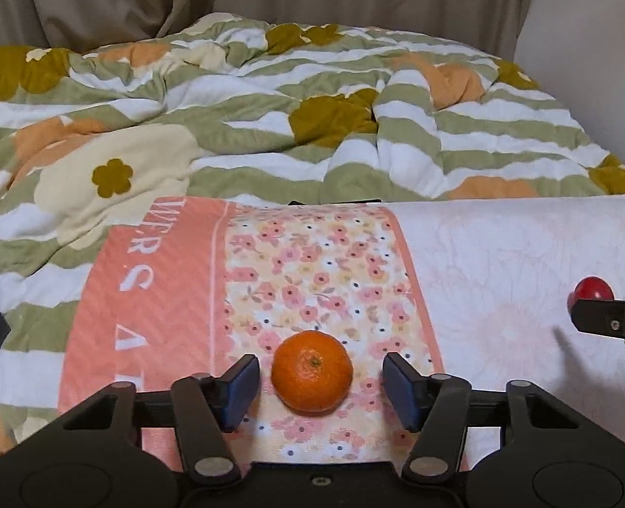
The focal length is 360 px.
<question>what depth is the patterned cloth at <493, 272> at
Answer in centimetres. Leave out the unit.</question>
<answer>21.2</answer>
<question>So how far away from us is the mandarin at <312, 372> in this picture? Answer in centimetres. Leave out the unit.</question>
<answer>14.3</answer>
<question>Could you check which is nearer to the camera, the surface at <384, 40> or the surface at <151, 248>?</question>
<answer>surface at <151, 248></answer>
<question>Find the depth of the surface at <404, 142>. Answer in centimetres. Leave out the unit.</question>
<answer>51.7</answer>
